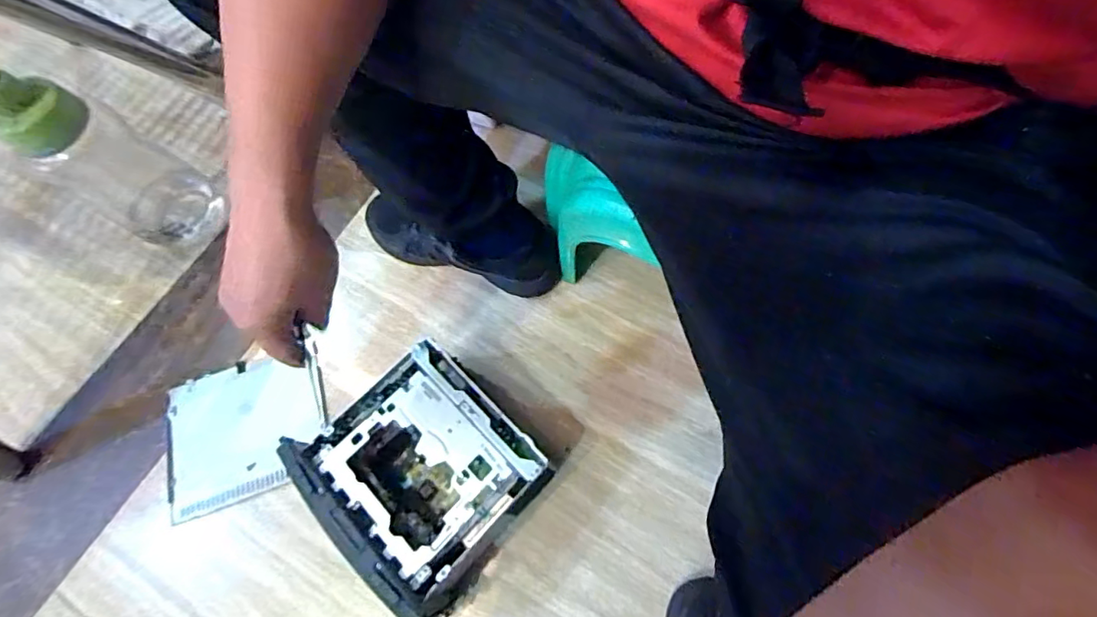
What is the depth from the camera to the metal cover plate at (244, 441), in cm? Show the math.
Edge pixels: (305, 370), (173, 525)
Real size across the line of sight ≈ 23.7 cm
Apparent size = √((305 − 173)² + (525 − 370)²) = 204 px
Focal length ≈ 550 px
Distance from the camera = focal length × real size / apparent size = 550 × 23.7 / 204 = 63.9 cm
